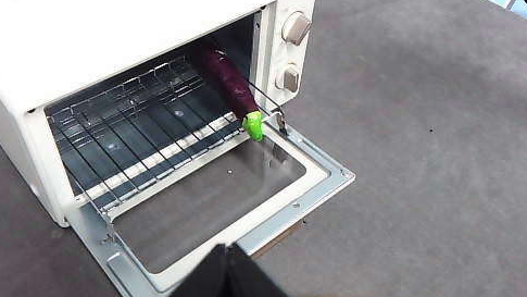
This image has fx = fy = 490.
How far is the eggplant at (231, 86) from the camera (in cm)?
55.5
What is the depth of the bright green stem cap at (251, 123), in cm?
56.3
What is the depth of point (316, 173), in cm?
57.4
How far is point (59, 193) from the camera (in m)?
0.503
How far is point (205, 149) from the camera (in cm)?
60.2
